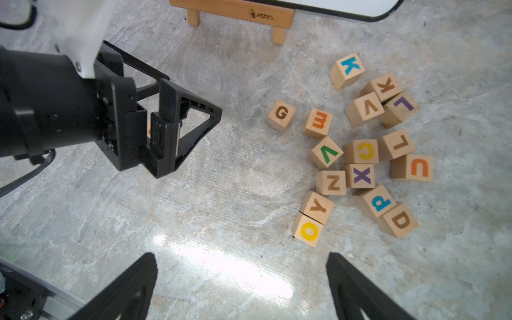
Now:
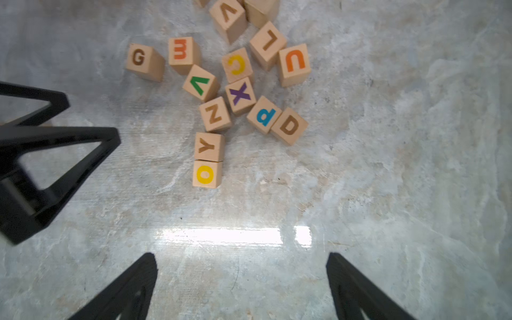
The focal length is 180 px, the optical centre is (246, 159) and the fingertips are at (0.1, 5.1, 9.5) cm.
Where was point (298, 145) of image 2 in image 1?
[393, 235]
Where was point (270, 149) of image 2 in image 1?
[365, 227]
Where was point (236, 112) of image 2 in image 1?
[352, 188]
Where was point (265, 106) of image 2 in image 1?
[382, 194]
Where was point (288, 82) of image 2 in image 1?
[401, 179]
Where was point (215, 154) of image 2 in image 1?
[324, 217]
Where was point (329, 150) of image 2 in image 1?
[421, 251]
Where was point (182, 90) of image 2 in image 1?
[299, 147]
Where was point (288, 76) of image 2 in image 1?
[410, 178]
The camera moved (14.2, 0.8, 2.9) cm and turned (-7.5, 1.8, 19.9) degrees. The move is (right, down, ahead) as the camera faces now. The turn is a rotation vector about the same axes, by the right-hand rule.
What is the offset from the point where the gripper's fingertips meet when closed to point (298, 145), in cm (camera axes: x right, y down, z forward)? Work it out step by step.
Match in image 1: (393, 235)
Lens distortion: small
With the camera's turn undone = (393, 235) rotated by (7.5, -1.8, -19.9) degrees = (392, 158)
Disparity in x = 392 - 298 = 94 px
Pixels from centre = 392 - 246 = 146 px
Depth = (focal length * move right - pixels from centre * move ahead) / disparity = (180 * 14.2 - 146 * 2.9) / 94 = (2556 - 423.4) / 94 = 2132.6 / 94 = 22.7 cm
Right of the camera ≈ 6.7 cm
Down from the camera ≈ -1.6 cm
Offset = (right, down, depth) - fingertips = (6.7, -1.6, 22.7) - (0.1, 5.1, 9.5) = (6.6, -6.7, 13.2) cm
Is that point where the fingertips would close? no
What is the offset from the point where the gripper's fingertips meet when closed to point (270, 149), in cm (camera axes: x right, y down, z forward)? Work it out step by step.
Match in image 1: (365, 227)
Lens distortion: small
With the camera's turn undone = (365, 227) rotated by (7.5, -1.8, -19.9) degrees = (366, 160)
Disparity in x = 366 - 270 = 96 px
Pixels from centre = 366 - 246 = 120 px
Depth = (focal length * move right - pixels from centre * move ahead) / disparity = (180 * 14.2 - 120 * 2.9) / 96 = (2556 - 348) / 96 = 2208 / 96 = 23.0 cm
Right of the camera = (x - centre x) * depth / focal length = (270 - 246) * 23.0 / 180 = 3.1 cm
Down from the camera = (y - centre y) * depth / focal length = (149 - 159) * 23.0 / 180 = -1.3 cm
Offset = (right, down, depth) - fingertips = (3.1, -1.3, 23.0) - (0.1, 5.1, 9.5) = (3.0, -6.4, 13.5) cm
Is that point where the fingertips would close? no
